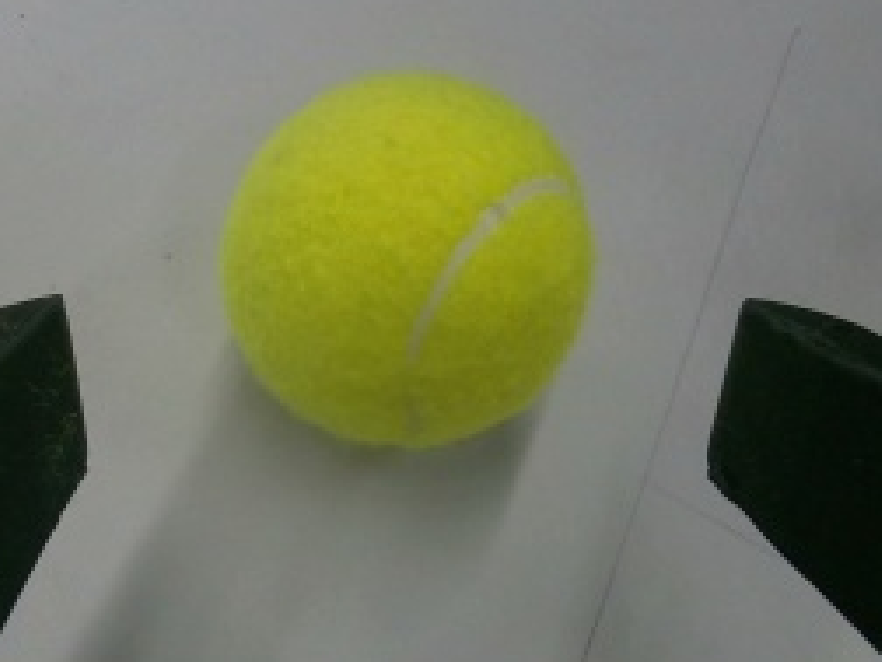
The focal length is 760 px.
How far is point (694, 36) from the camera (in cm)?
24.5
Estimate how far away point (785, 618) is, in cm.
16.3
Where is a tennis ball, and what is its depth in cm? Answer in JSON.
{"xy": [407, 236], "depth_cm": 10.9}
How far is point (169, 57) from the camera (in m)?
0.195
